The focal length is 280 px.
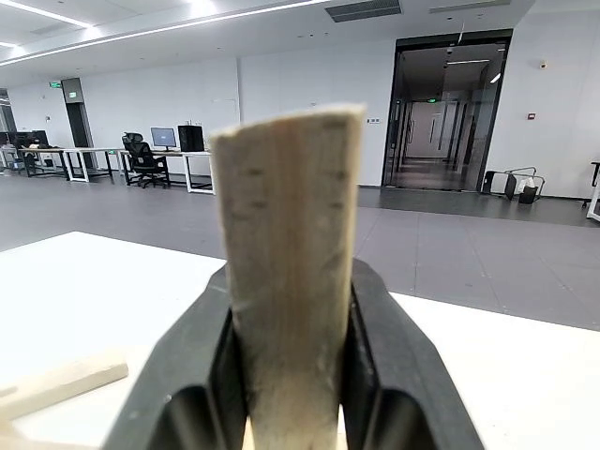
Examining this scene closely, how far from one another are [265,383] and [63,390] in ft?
1.08

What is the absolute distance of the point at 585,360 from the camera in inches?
13.11

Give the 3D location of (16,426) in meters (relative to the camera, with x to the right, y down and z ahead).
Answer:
(-0.257, 0.168, 0.250)

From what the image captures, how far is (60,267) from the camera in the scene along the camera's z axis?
0.57 metres

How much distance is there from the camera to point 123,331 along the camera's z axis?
0.39 metres

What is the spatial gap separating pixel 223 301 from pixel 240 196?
26mm

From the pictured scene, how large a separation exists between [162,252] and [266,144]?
67.5 centimetres

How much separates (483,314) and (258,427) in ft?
1.49

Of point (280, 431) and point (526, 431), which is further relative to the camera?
point (526, 431)

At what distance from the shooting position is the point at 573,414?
10.50 inches

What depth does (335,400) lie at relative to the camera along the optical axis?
0.07 metres

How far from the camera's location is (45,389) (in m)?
0.27

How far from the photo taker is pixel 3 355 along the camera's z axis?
0.34 meters

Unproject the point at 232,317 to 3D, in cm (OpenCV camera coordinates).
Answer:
(-1.4, 1.6, 6.1)

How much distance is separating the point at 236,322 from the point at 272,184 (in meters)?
0.03

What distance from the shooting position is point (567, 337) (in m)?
0.37

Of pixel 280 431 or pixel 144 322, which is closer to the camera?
pixel 280 431

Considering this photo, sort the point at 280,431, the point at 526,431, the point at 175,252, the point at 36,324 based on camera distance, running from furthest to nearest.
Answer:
the point at 175,252 → the point at 36,324 → the point at 526,431 → the point at 280,431

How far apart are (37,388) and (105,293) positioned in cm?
22.2

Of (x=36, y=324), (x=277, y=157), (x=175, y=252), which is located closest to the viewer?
(x=277, y=157)

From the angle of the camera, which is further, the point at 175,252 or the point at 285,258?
the point at 175,252

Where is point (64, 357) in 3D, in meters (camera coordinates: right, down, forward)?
(-0.279, 0.139, 0.337)

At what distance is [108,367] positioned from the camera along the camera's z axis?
303 millimetres
